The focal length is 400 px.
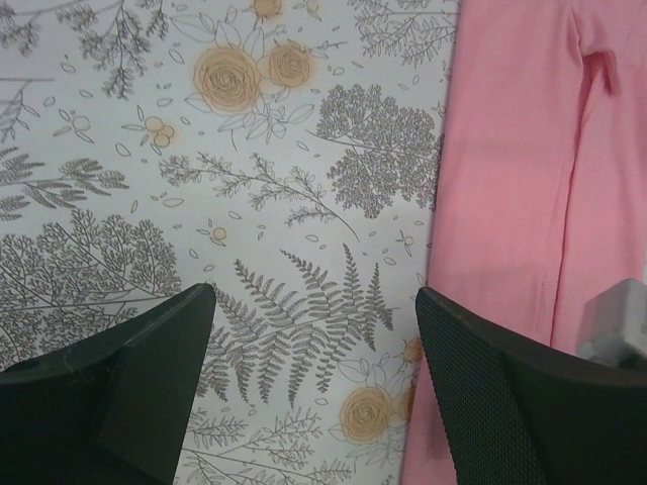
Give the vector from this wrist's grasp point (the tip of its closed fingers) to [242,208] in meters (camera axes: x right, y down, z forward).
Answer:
(-0.043, -0.041, 0.092)

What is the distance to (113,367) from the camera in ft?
0.26

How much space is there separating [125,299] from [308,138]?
0.479 ft

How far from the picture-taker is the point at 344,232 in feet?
0.87

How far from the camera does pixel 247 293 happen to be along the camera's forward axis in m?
0.24

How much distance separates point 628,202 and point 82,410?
44.1 cm

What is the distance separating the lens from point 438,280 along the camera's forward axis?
289 millimetres

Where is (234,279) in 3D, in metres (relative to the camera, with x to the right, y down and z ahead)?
(-0.050, 0.020, 0.241)

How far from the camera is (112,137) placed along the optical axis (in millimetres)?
217

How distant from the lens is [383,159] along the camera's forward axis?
27.3 cm

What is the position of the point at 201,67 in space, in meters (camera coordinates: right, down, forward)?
(-0.067, -0.105, 0.232)

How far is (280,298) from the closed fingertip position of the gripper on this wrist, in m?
0.10

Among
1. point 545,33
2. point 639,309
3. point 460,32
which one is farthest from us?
point 545,33

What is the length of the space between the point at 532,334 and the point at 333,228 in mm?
189

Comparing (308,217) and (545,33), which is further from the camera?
(545,33)

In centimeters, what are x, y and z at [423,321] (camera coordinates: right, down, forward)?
(3.8, 2.7, 14.0)

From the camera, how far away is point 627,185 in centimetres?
35.7

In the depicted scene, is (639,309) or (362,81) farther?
(362,81)

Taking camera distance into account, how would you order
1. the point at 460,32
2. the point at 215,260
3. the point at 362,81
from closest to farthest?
1. the point at 215,260
2. the point at 362,81
3. the point at 460,32

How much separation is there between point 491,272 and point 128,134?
0.27 meters

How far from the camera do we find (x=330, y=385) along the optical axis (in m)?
0.27

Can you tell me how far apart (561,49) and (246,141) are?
277 millimetres

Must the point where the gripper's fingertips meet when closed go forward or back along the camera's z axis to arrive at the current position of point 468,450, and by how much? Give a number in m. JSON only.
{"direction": "back", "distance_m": 0.052}

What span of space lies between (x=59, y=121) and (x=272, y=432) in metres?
0.22

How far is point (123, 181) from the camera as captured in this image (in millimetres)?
219

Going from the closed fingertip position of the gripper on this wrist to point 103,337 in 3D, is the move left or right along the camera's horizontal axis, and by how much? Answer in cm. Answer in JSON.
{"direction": "left", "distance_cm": 4.8}
